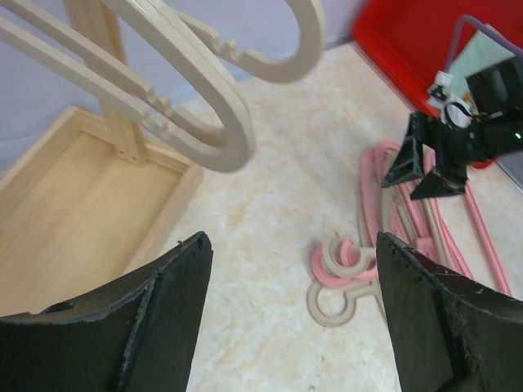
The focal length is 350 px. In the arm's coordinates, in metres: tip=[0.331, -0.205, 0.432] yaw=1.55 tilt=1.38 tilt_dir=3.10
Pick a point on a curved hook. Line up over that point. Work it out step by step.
Curved hook: pixel (279, 71)
Going straight down, the gripper lands at: (248, 349)
Offset right in the image ~ -0.005 m, ignoring height (the point only appears right of the landing spot because of the viewpoint)
Offset up in the image ~ 0.150 m
Image right, in the arm's axes = (cos(yaw), sin(yaw)) = (cos(1.55), sin(1.55)) = (0.021, 1.000)
Image up, in the arm's axes = (-sin(yaw), cos(yaw)) = (-1.000, 0.021)
Move = offset right * image right + offset up * image up = -0.005 * (0.021, 1.000) + 0.150 * (-1.000, 0.021) = (-0.150, -0.002) m
New position = tip + move = (0.331, -0.205) + (-0.150, -0.002) = (0.181, -0.207) m
Distance to move = sqrt((-0.150)**2 + (-0.002)**2) = 0.150 m
Lined up before moving (within 0.02 m)? 0.150 >= 0.02, so no
